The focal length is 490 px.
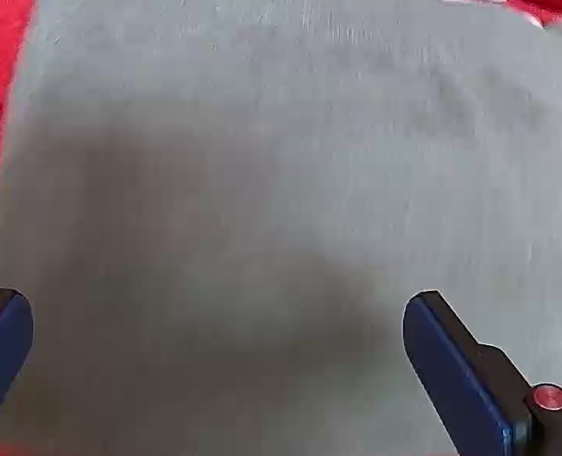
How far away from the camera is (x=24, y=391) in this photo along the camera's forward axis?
0.125m

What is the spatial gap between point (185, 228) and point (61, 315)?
0.050 m

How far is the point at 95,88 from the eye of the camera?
0.587 feet

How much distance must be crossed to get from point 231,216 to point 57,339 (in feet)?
0.234

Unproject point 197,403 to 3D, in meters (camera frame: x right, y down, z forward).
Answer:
(-0.024, 0.054, 0.139)

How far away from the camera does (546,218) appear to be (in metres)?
0.206

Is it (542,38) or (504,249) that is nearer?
(504,249)

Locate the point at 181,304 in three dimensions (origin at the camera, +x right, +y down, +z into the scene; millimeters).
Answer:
(-30, 24, 148)

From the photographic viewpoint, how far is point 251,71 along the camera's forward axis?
0.207m

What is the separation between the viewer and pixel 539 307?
0.181m

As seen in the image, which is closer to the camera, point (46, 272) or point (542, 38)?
point (46, 272)

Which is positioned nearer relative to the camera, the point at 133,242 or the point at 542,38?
the point at 133,242

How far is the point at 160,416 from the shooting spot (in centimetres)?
13.5

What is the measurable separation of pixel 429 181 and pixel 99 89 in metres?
0.143

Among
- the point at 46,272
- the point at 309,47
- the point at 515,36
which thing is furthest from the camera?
the point at 515,36

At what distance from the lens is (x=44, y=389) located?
0.127 m

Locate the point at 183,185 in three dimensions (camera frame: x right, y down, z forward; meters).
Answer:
(-0.035, -0.015, 0.168)

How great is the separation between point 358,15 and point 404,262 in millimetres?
155

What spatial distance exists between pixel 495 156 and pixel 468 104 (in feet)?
0.113

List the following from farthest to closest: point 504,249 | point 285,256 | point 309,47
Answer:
point 309,47 → point 504,249 → point 285,256

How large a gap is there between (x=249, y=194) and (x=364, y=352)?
0.226 ft

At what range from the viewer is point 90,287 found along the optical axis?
0.142m

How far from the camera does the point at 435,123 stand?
0.222 m
